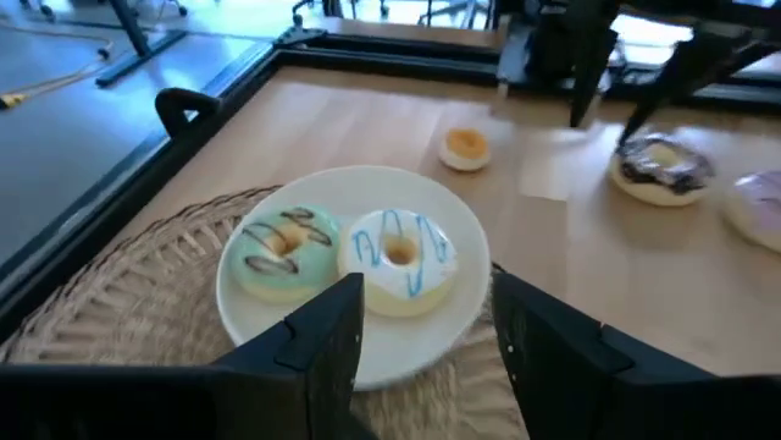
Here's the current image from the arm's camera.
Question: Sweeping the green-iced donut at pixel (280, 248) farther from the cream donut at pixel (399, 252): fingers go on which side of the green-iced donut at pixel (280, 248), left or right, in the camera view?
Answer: Right.

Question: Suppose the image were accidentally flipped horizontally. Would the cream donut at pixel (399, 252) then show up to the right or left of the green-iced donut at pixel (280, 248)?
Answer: Left.

